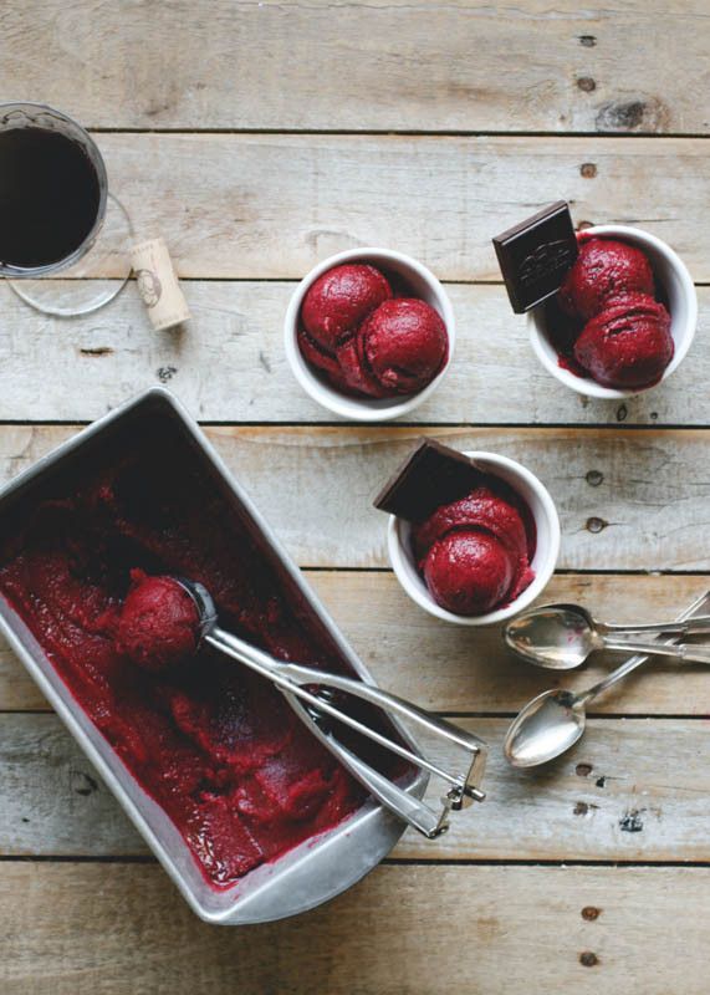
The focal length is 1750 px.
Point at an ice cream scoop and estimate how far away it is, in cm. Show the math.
Position in the image: (313, 699)
Endpoints: (132, 590), (483, 799)
Span in pixels = √((483 - 132)² + (799 - 590)²) = 409 px
Actual span ≈ 19.5 cm
Distance = focal length · actual span / span in pixels = 1750 · 19.5 / 409 = 83.4 cm
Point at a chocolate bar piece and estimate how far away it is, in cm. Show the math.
Position in the image: (537, 255)
Endpoints: (512, 309), (562, 200)
Span in pixels = √((562 - 512)² + (309 - 200)²) = 120 px
Actual span ≈ 5.8 cm
Distance = focal length · actual span / span in pixels = 1750 · 5.8 / 120 = 84.6 cm
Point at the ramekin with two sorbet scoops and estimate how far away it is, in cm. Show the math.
Position in the image: (369, 333)
Endpoints: (358, 421), (381, 249)
Span in pixels = √((381 - 358)² + (421 - 249)²) = 174 px
Actual span ≈ 8.6 cm
Distance = focal length · actual span / span in pixels = 1750 · 8.6 / 174 = 86.5 cm
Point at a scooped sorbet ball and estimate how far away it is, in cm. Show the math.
Position in the image: (627, 342)
Endpoints: (590, 371), (667, 312)
Span in pixels = √((667 - 590)² + (371 - 312)²) = 97 px
Actual span ≈ 4.8 cm
Distance = focal length · actual span / span in pixels = 1750 · 4.8 / 97 = 86.6 cm
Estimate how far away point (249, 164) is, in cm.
92.3
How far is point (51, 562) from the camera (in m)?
0.87
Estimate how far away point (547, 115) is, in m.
0.93
